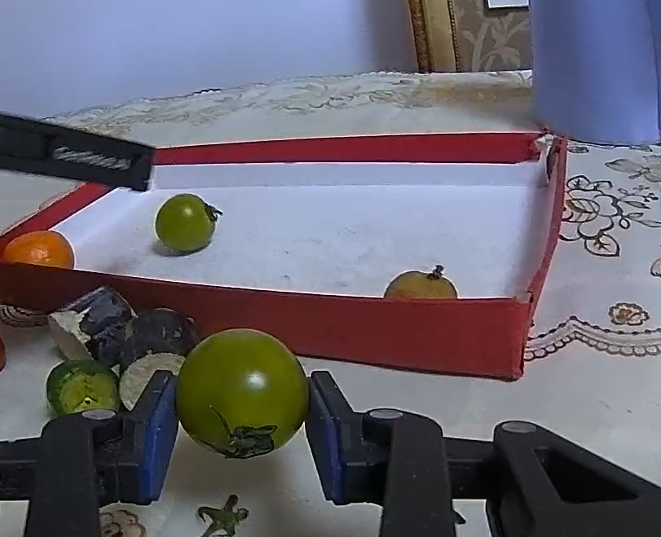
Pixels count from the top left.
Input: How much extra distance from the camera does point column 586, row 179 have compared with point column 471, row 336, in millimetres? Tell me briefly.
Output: Something like 159mm.
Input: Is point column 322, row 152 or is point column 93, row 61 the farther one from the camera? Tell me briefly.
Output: Point column 93, row 61 is further.
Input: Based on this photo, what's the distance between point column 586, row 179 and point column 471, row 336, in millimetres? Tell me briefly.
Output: roughly 216mm
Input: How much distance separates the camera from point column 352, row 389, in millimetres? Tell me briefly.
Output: It's about 237mm away.
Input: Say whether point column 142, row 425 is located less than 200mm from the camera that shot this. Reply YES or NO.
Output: YES.
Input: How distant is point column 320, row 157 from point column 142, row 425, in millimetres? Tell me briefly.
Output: I'd say 344mm.
